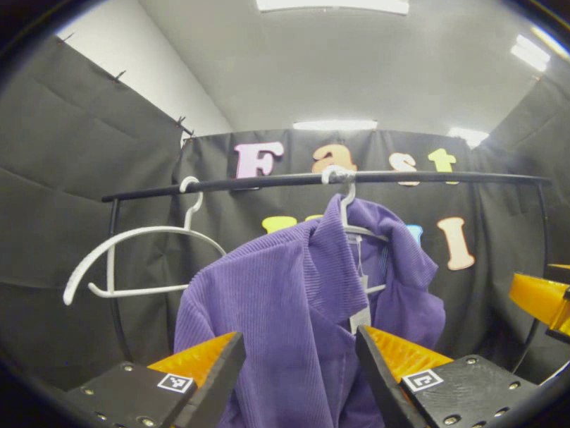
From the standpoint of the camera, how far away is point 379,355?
0.095m

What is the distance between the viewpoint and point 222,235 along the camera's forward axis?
102.4 cm

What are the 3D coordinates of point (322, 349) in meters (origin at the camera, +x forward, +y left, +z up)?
(0.240, -0.047, -0.198)

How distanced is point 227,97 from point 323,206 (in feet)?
6.601

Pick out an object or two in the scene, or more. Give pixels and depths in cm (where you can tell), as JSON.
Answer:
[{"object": "purple ribbed jacket", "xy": [293, 319], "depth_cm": 20.7}, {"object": "empty white hanger", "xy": [138, 263]}, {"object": "black rail", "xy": [318, 180], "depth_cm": 32.8}]

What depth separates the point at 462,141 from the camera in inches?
36.97

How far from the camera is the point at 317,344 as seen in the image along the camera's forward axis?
0.237m

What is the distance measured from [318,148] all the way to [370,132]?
0.330 meters

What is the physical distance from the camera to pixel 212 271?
195mm

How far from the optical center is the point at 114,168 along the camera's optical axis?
778mm

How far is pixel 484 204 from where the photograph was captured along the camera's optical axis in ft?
2.509

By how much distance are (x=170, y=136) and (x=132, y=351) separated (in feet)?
4.366

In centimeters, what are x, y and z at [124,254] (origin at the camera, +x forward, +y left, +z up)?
(78.4, 69.9, -19.9)

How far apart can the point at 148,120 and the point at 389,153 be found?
1330 millimetres

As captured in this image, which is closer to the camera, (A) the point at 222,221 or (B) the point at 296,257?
(B) the point at 296,257

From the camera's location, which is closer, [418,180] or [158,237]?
[418,180]

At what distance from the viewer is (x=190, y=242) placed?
1006mm

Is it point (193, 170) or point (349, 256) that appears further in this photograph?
point (193, 170)
